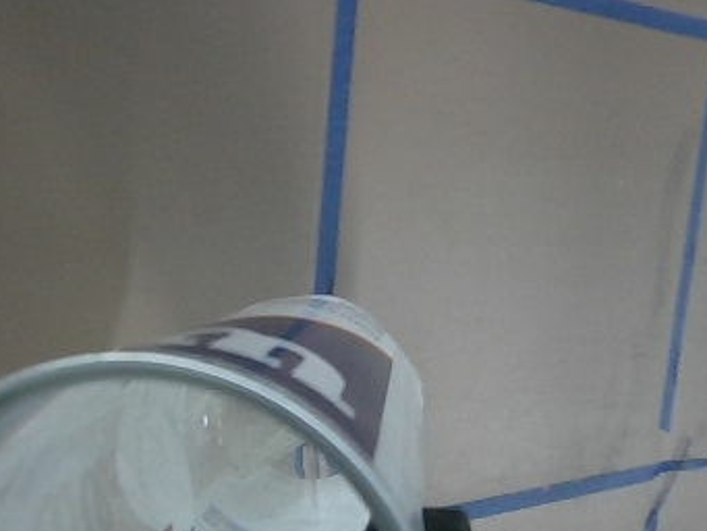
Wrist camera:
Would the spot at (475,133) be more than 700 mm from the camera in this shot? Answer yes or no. No.
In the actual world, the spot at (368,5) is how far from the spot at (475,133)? Roughly 83 mm.
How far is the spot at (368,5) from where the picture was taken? Roughly 371 mm.
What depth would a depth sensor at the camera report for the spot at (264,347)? Roughly 173 mm.
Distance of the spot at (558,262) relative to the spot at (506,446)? Roughly 95 mm.
